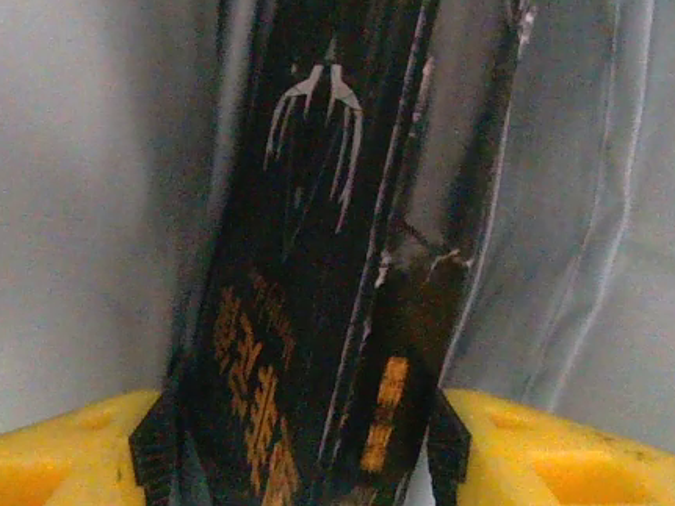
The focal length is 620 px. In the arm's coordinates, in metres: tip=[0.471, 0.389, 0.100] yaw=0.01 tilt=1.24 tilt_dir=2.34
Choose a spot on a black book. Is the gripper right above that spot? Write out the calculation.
Black book: at (329, 151)
Going straight down, the gripper lands at: (301, 421)
Gap right in the picture ≈ 0.013 m
Gap up in the picture ≈ 0.039 m
Picture right, in the arm's axes = (cos(yaw), sin(yaw)) = (cos(0.01), sin(0.01)) = (1.000, 0.010)
Picture up, in the arm's axes = (-sin(yaw), cos(yaw)) = (-0.010, 1.000)
Move = gap right × picture right + gap up × picture up = 0.013 × (1.000, 0.010) + 0.039 × (-0.010, 1.000) = (0.013, 0.039) m
Goal = tip + move = (0.471, 0.389) + (0.013, 0.039) = (0.484, 0.428) m
Length of the move = √(0.013² + 0.039²) = 0.041 m
Lined up (within 0.02 m)? 0.041 ≥ 0.02, so no
